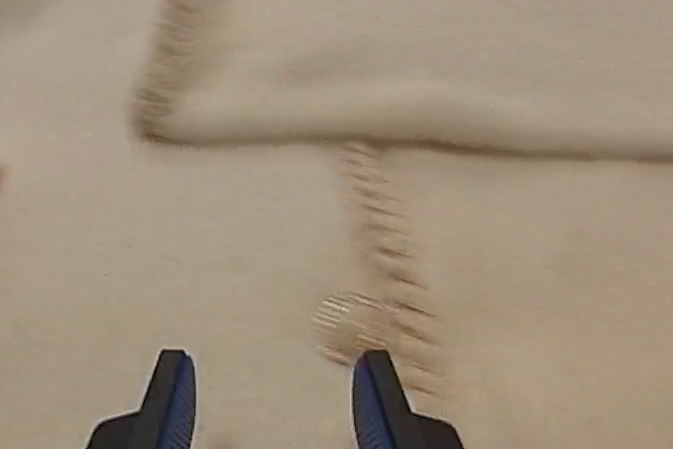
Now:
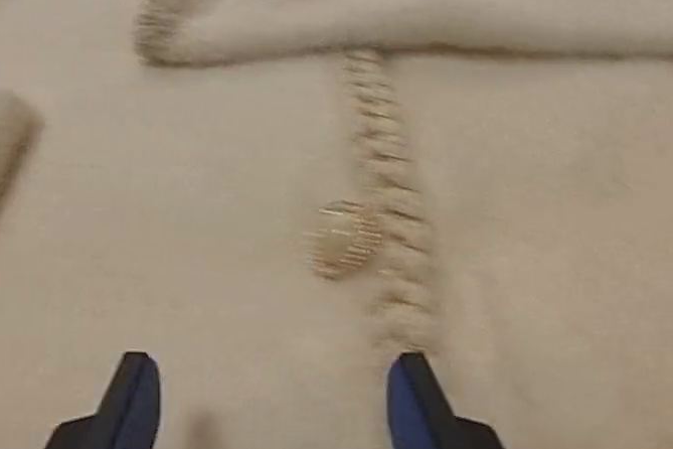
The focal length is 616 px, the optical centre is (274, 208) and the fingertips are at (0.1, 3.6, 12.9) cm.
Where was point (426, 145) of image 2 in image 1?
[424, 241]
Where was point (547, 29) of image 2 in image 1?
[529, 130]
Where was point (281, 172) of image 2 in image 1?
[289, 260]
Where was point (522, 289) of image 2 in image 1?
[515, 374]
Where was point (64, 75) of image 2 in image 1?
[58, 143]
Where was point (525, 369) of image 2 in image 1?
[517, 443]
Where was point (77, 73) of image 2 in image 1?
[72, 143]
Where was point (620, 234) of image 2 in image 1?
[595, 323]
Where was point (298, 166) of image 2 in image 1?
[303, 254]
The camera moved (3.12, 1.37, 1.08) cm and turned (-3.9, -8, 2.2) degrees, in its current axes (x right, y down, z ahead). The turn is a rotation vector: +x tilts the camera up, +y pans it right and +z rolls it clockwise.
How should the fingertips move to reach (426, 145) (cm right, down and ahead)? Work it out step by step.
In image 1: (424, 241)
Lens distortion: small
Without the rotation = (424, 241) rotated by (3.9, 8, -2.2) degrees = (519, 192)
Parallax in x = 519 - 426 = 93 px
Pixels from centre = 519 - 274 = 245 px
Depth = (focal length * move right - pixels from centre * move ahead) / parallax = (616 * 3.12 - 245 * 1.08) / 93 = (1921.92 - 264.6) / 93 = 1657.32 / 93 = 17.8 cm
Right of the camera = (x - centre x) * depth / focal length = (426 - 274) * 17.8 / 616 = 4.4 cm
Down from the camera = (y - centre y) * depth / focal length = (145 - 208) * 17.8 / 616 = -1.8 cm
From the fingertips = (right, down, depth) - fingertips = (4.4, -1.8, 17.8) - (0.1, 3.6, 12.9) = (4.3, -5.4, 4.9) cm
Between the fingers? no
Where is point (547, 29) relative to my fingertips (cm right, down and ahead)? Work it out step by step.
In image 1: (529, 130)
Lens distortion: too large to triangulate
Depth by eye: about 19.7 cm
Right of the camera: about 9.7 cm
Down from the camera: about -6.4 cm
From the fingertips = (right, down, depth) - fingertips = (9.7, -6.4, 19.7) - (0.1, 3.6, 12.9) = (9.6, -10.0, 6.8) cm
Between the fingers? no
